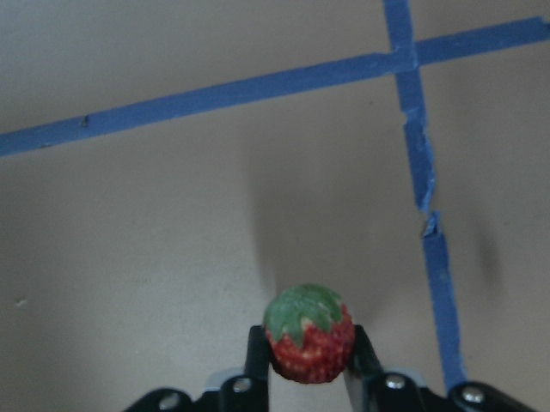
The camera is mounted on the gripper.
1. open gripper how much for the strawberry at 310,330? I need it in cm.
2.8cm
